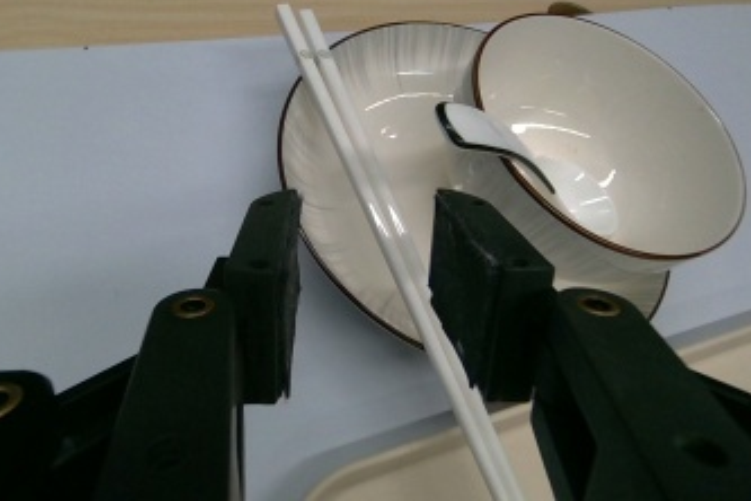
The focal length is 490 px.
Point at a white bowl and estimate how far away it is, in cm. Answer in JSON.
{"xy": [601, 107], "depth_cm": 22.4}
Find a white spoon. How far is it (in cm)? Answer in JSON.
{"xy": [474, 132], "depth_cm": 14.2}
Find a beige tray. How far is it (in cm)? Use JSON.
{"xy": [425, 470], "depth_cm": 17.8}
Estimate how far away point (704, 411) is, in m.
0.06
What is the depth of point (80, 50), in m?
0.24
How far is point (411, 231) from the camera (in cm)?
22.2
